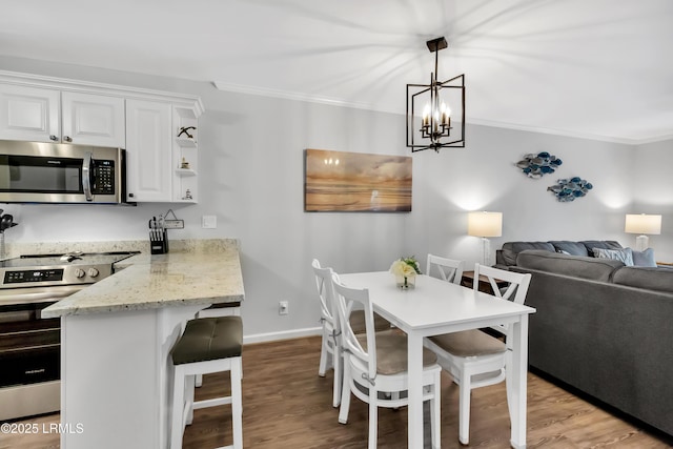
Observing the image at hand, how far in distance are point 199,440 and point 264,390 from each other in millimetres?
549

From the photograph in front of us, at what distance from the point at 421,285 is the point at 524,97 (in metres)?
2.27

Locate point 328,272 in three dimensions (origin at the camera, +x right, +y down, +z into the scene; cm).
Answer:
(-5, 29, 191)

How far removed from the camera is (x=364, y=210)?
3363 millimetres

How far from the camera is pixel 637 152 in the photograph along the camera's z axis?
4.86 metres

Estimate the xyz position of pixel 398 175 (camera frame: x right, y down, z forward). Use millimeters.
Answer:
(668, -536, 3494)

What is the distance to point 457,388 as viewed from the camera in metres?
2.32

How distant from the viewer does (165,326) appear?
1281mm

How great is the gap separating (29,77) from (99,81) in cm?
51

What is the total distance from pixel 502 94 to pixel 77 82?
349 cm

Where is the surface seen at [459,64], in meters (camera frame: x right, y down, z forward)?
(0.95, -1.24, 2.49)

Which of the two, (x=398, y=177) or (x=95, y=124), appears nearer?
(x=95, y=124)

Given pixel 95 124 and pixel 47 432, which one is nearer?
pixel 47 432

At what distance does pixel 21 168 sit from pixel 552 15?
347cm

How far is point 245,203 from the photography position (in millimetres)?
2996

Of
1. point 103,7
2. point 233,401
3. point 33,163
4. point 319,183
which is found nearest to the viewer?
point 233,401

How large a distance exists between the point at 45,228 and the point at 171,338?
190cm

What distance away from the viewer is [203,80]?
2846 mm

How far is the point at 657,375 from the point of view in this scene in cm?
177

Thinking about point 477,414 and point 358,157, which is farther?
point 358,157

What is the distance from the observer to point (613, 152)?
475cm

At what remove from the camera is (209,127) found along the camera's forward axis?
2873 millimetres

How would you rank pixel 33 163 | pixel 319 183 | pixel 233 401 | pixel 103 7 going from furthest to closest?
pixel 319 183, pixel 33 163, pixel 103 7, pixel 233 401
